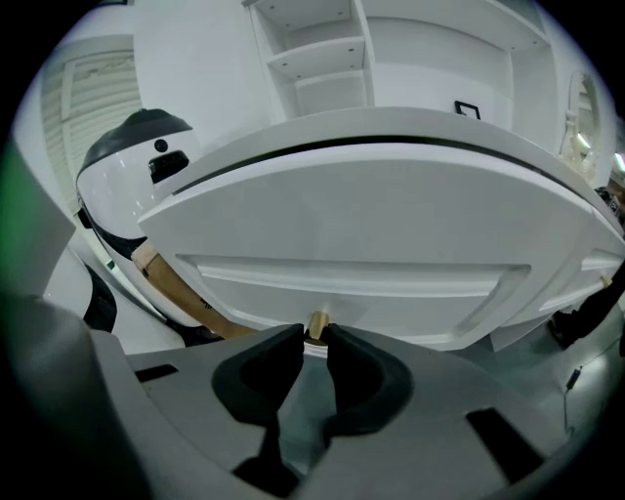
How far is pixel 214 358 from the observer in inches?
1.96

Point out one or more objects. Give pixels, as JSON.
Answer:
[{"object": "white cabinet door", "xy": [352, 245]}, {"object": "small brass knob", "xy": [317, 322]}]

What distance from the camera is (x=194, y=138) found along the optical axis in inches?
17.64

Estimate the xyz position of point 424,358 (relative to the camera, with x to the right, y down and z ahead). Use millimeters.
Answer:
(53, 52, 53)

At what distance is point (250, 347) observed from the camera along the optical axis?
0.213 feet

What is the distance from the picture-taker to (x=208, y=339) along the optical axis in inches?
22.92

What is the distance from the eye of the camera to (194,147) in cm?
45.3

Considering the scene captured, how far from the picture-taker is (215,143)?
0.581 m

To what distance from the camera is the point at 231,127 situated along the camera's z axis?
56.5 cm

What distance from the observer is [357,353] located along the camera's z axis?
6.8 centimetres

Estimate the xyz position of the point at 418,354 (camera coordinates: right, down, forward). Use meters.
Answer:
(0.052, 0.052, 0.057)
